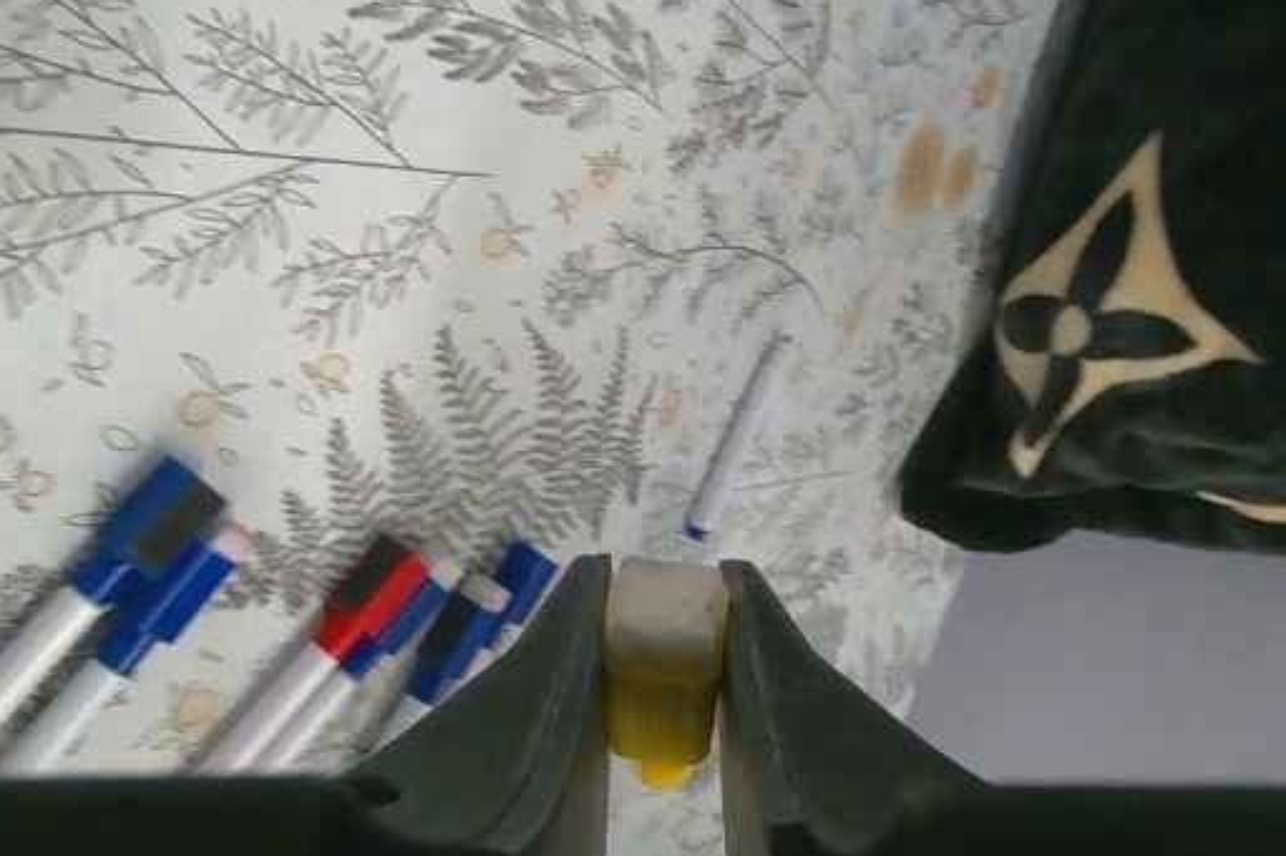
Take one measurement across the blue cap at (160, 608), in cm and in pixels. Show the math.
Real span ≈ 3.4 cm
Opposite edges: (104, 665), (218, 551)
Span in the image = √((218 - 104)² + (665 - 551)²) = 161 px
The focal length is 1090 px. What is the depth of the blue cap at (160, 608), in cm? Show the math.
Depth = focal length · real span / span in the image = 1090 · 3.4 / 161 = 23.0 cm
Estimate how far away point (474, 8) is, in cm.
25.4
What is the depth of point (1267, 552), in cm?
58.4
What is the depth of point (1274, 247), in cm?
44.7
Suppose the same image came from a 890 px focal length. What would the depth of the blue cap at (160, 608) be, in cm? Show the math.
Depth = focal length · real span / span in the image = 890 · 3.4 / 161 = 18.8 cm
